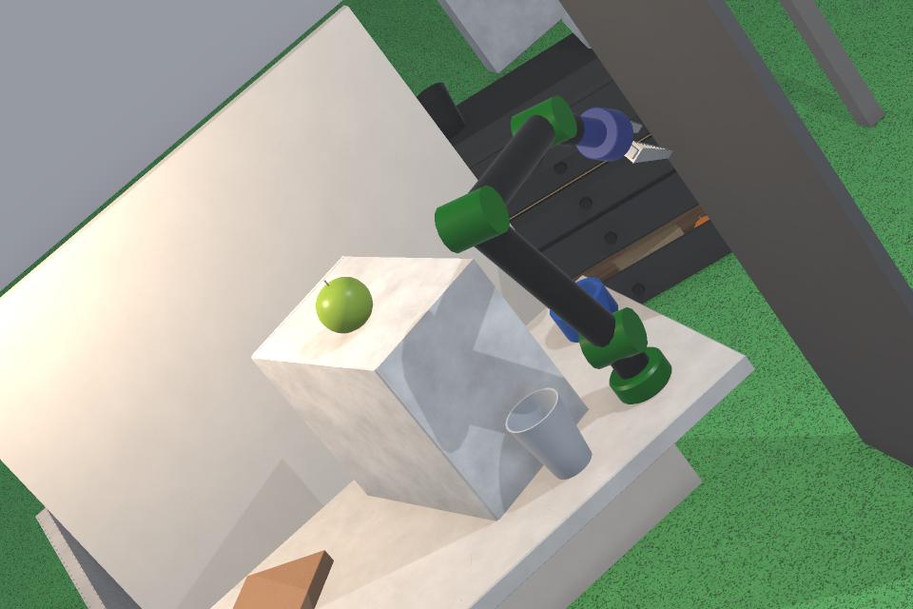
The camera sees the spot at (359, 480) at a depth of 3.05 metres.
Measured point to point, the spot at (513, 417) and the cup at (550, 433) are 0.08 metres apart.
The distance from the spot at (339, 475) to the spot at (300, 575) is 0.48 metres.
